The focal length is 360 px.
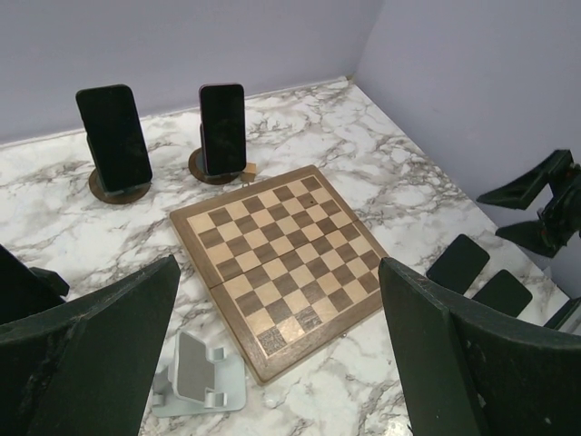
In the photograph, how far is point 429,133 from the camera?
0.851 meters

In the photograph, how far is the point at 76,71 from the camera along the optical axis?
56.1 centimetres

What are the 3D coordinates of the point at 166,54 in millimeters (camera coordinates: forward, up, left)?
(624, 296, 224)

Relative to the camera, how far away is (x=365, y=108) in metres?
0.884

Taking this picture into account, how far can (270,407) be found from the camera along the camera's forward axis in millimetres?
447

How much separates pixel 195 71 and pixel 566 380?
74.2 centimetres

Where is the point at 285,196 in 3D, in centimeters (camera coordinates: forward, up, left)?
(62.2, 4.5, 1.3)

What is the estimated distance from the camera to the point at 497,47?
67.4 cm

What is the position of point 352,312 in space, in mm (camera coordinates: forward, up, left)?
(526, -133, -88)

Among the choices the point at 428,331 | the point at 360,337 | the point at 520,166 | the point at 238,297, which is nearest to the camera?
the point at 428,331

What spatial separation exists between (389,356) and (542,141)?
0.504 metres

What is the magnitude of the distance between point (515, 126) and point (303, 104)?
1.465 feet

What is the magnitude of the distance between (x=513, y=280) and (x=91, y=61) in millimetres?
828

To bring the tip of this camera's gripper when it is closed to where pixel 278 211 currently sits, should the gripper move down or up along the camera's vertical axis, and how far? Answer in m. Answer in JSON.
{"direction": "up", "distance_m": 0.038}

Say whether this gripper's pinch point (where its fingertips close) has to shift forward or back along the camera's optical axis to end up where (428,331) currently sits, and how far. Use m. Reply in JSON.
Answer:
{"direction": "back", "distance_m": 0.051}

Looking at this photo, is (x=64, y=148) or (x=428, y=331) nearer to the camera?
(x=428, y=331)

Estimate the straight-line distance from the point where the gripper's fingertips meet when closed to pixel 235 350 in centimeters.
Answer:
36.8

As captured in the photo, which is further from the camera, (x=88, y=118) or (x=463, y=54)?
(x=463, y=54)

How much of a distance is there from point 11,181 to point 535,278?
93.5cm

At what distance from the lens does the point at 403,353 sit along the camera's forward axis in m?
0.119

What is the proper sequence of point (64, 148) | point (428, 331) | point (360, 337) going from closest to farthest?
1. point (428, 331)
2. point (360, 337)
3. point (64, 148)

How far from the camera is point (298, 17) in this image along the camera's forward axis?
0.724m

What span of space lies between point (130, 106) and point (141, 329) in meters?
0.460

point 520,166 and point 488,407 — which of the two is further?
point 520,166

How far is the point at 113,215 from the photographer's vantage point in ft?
1.802

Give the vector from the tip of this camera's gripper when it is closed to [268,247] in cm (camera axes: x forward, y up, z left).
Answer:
(40.4, -2.0, 3.2)

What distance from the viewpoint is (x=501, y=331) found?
0.241 feet
